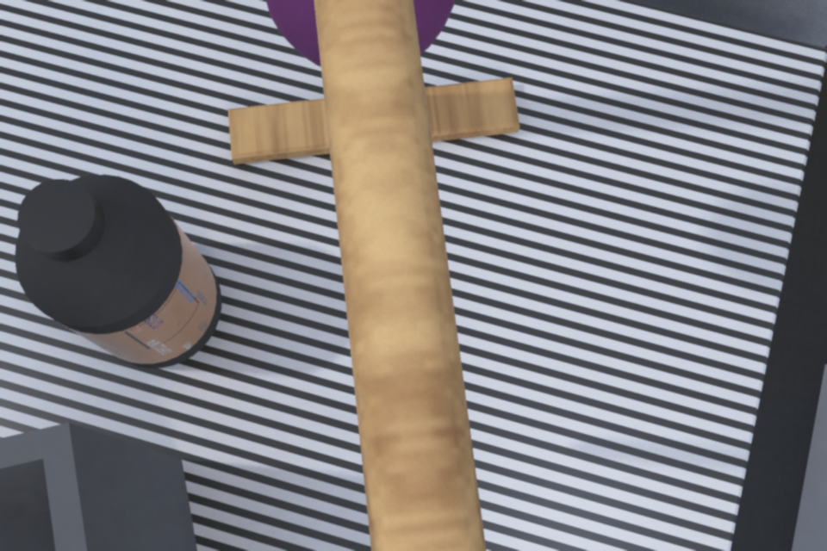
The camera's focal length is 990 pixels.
Prompt: How far does the bottle located at (115, 269) lie from the point of view of this shot? Reply in plain English.
Response: Maybe 40.6 cm.

Prompt: Camera-to-spot at pixel (378, 362) range? Reply in plain English.
Response: The spot at pixel (378, 362) sits about 18.5 cm away.

Prompt: what's the real distance the spot at pixel (65, 290) to the bottle located at (115, 269)
Reply in plain English.
Response: About 2.3 cm, straight-line.

Prompt: At what distance from the camera does the spot at pixel (65, 290) appear? Reply in plain English.
Response: Somewhere near 40.6 cm.

